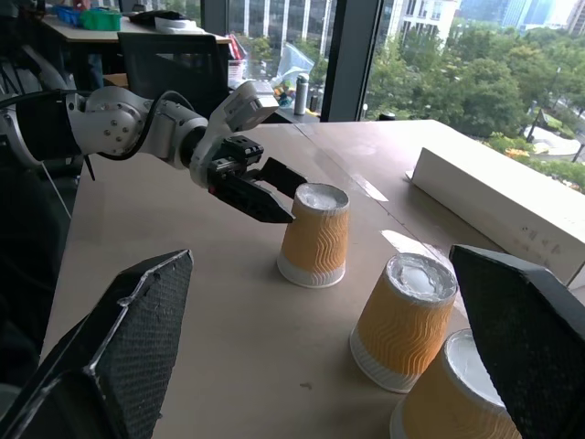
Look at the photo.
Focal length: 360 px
Find any end cup. Give the pixel, then the depth in m.
column 457, row 396, 0.189 metres
How much depth separates the surface at column 505, row 326 from the surface at column 347, row 422 (m)? Number only.
0.168
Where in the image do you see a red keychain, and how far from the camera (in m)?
not in this picture
